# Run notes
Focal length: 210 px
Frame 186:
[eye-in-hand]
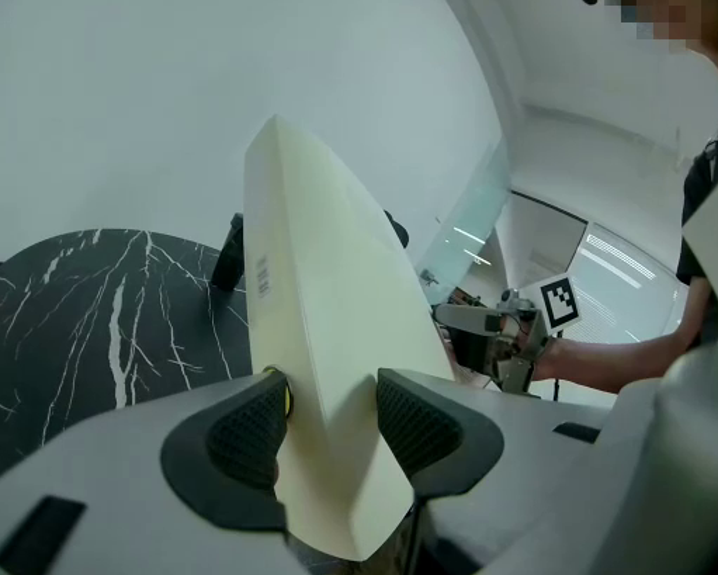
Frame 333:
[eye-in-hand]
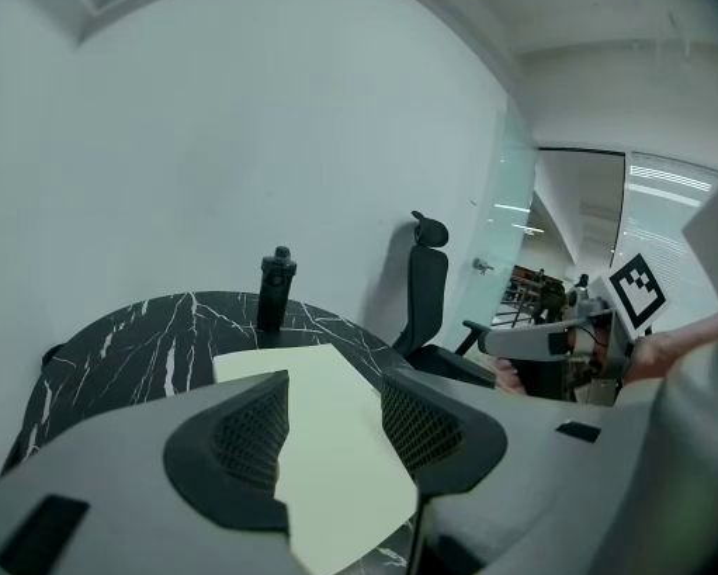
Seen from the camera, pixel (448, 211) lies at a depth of 1377 millimeters.
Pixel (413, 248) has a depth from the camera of 999 millimeters.
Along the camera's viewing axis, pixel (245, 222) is 775 millimeters out.
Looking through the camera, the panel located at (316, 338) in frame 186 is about 94 millimeters away.
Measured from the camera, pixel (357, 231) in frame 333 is 1066 millimeters away.
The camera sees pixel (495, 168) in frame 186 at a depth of 1872 millimeters.
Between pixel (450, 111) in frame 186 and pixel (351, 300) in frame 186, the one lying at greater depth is pixel (450, 111) in frame 186.
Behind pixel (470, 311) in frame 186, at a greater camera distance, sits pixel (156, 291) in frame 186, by 73 millimeters.
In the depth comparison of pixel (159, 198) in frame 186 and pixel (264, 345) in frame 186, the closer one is pixel (264, 345) in frame 186.
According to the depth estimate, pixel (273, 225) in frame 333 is 843 millimeters from the camera.
